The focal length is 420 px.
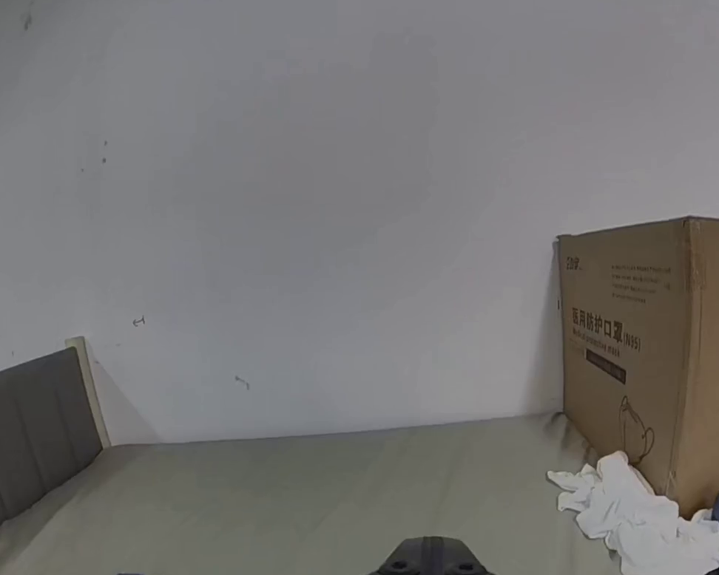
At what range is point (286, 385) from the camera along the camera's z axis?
118.9 cm

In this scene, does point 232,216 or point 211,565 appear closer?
point 211,565

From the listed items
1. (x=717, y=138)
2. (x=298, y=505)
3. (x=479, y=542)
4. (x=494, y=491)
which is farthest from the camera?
(x=717, y=138)

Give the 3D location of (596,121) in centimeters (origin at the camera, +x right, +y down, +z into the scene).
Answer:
(64.1, -50.6, 102.5)

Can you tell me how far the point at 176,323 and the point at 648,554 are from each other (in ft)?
4.253

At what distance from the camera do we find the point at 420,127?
110.1cm

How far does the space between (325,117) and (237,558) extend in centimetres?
107.3

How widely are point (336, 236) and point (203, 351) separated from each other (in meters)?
0.523

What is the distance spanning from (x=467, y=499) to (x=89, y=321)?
131.1 cm

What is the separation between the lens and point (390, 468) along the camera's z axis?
2.852 feet

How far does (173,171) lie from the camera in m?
1.211

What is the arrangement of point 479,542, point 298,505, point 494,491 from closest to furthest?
point 479,542 < point 494,491 < point 298,505

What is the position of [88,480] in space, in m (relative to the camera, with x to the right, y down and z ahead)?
(-0.807, 0.495, 0.977)

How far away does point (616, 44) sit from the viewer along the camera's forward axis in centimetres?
99.8

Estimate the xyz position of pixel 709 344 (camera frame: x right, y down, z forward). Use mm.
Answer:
(486, 58, 447)

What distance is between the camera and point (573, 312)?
37.80 inches

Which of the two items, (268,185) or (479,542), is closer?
(479,542)

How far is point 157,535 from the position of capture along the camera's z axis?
26.70 inches

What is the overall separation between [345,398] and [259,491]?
0.403 meters

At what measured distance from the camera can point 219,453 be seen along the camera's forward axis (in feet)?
3.572

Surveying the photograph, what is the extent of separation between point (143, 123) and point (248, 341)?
0.792 metres

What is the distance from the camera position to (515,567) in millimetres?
474

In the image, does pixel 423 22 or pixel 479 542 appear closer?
pixel 479 542
